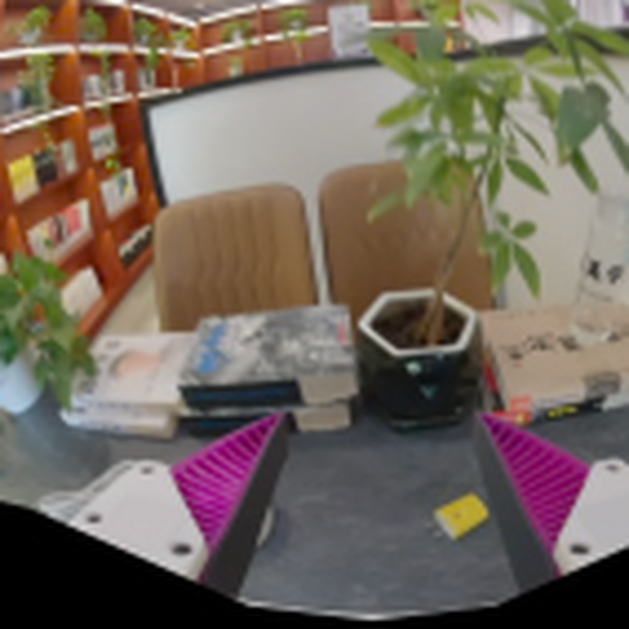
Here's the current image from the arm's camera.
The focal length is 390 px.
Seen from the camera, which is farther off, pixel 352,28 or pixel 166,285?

pixel 352,28

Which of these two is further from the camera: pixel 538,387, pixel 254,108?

pixel 254,108

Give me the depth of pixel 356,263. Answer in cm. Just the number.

93.7

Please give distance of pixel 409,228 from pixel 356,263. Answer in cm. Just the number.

16.5

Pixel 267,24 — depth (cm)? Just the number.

356.6

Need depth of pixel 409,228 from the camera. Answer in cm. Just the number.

94.0

